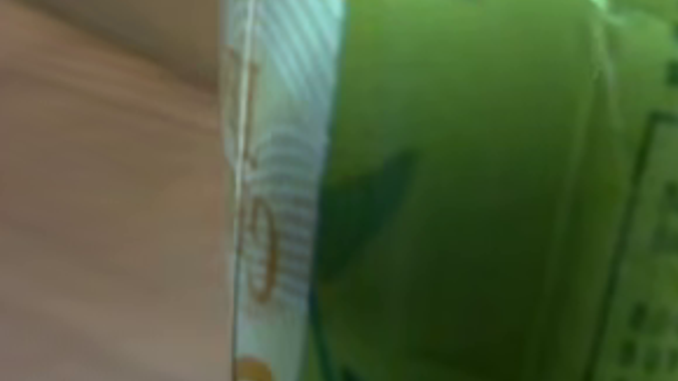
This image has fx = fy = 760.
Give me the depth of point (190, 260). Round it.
Roughly 17 in.
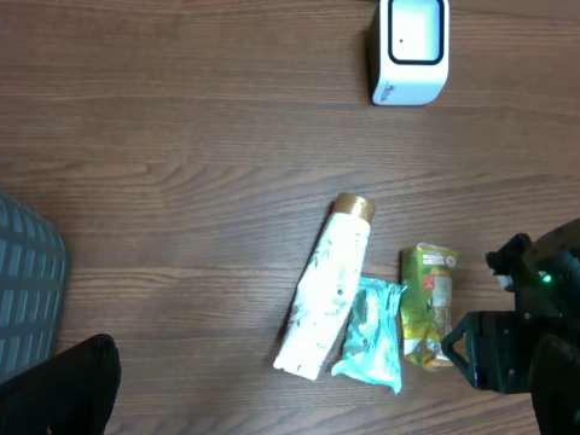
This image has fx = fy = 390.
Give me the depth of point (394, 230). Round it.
Roughly 19 in.
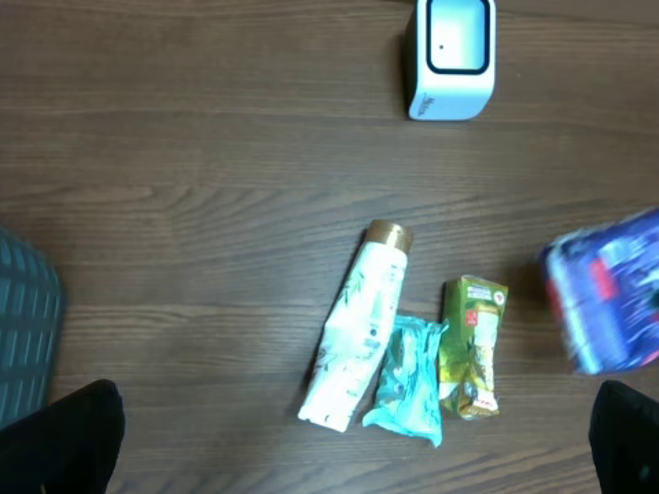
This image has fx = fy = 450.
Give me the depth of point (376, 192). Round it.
Roughly 20 in.
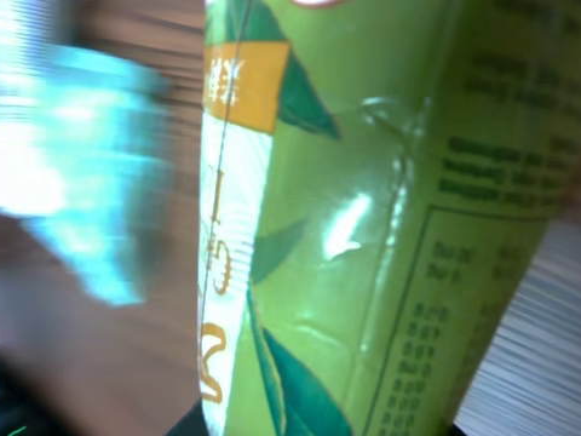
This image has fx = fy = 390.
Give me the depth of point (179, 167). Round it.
Roughly 8 in.
